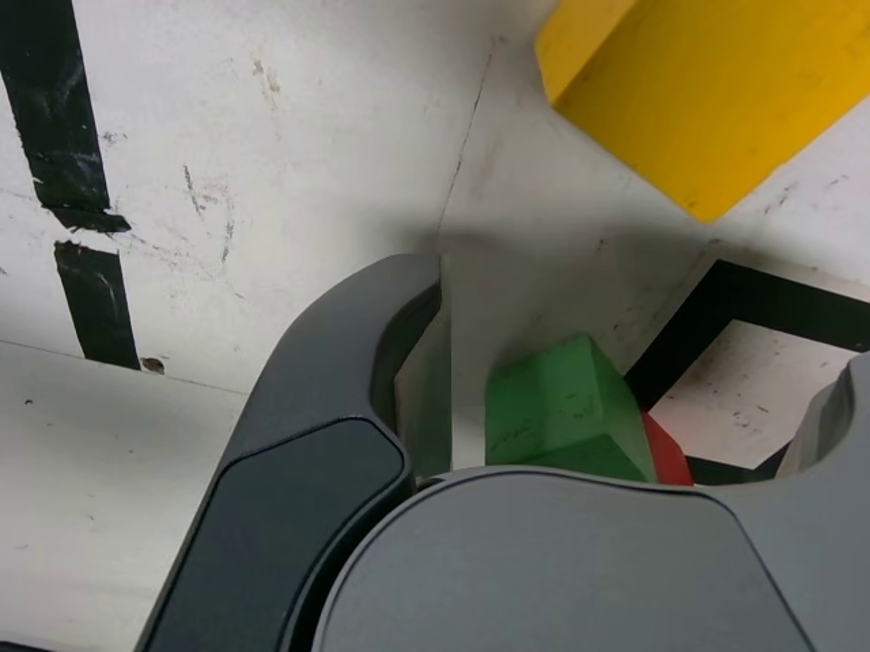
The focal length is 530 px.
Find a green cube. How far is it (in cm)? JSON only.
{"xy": [564, 414], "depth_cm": 15.3}
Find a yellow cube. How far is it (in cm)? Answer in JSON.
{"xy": [714, 88], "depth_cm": 8.4}
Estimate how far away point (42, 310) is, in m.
0.18
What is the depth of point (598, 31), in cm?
8.2
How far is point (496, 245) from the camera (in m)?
0.15
